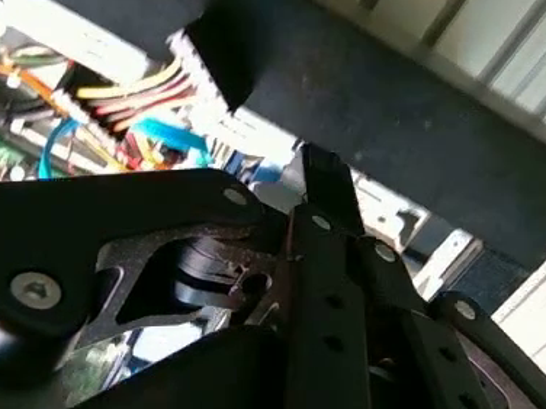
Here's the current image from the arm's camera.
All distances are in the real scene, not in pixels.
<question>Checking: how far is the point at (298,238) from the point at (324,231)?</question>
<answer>1.0 cm.</answer>
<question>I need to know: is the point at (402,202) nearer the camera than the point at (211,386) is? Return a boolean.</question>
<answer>False</answer>
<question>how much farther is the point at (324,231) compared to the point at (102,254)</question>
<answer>3.0 cm.</answer>
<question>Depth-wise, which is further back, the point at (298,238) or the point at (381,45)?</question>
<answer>The point at (381,45).</answer>
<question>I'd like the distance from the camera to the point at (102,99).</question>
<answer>16.9 cm.</answer>
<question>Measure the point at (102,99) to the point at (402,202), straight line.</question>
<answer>9.5 cm.</answer>
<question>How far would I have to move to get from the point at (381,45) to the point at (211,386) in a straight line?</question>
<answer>10.8 cm.</answer>
